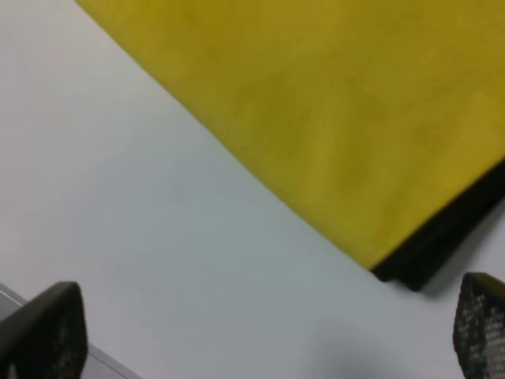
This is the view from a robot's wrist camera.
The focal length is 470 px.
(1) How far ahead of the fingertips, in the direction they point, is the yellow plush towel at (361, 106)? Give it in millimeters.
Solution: 113 millimeters.
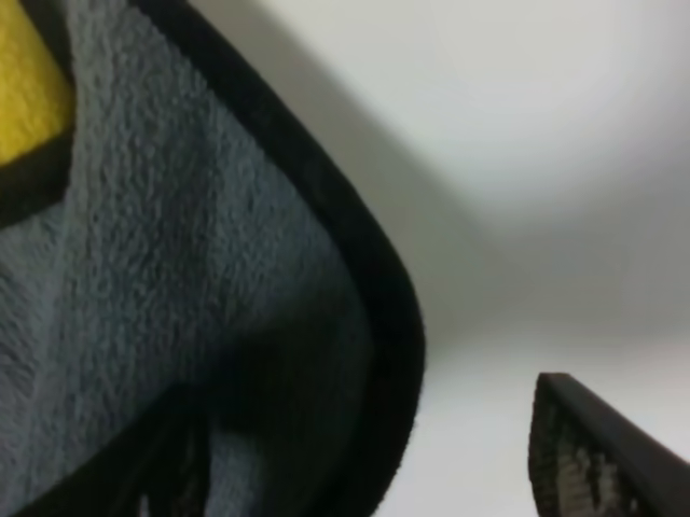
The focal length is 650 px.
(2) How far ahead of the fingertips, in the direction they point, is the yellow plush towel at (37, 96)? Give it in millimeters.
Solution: 18 millimeters.
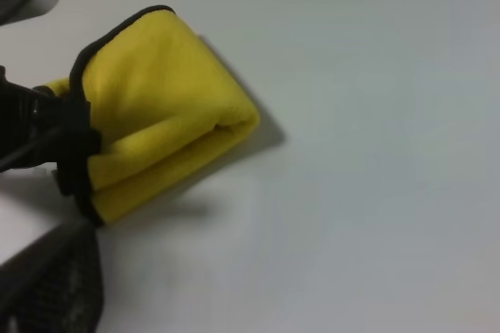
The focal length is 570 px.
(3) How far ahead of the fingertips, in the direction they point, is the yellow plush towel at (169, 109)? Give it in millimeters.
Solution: 293 millimeters.
